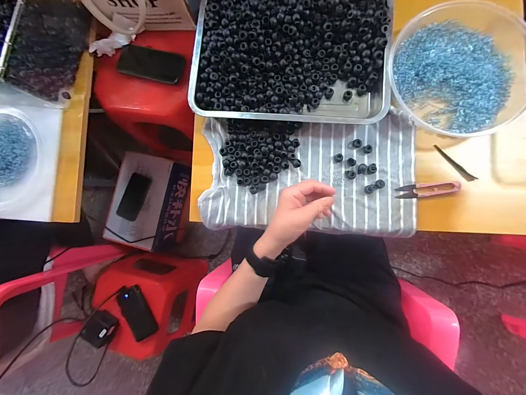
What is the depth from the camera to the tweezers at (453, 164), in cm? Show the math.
Edge pixels: (433, 146), (475, 180)
Real size across the view ≈ 9.5 cm
Apparent size = √((475 − 433)² + (180 − 146)²) = 54 px
Focal length ≈ 230 px
Distance from the camera = focal length × real size / apparent size = 230 × 9.5 / 54 = 40.5 cm
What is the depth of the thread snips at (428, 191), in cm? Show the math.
Edge pixels: (395, 191), (461, 186)
Real size across the view ≈ 11.5 cm
Apparent size = √((461 − 395)² + (191 − 186)²) = 66 px
Distance from the camera = focal length × real size / apparent size = 230 × 11.5 / 66 = 40.1 cm
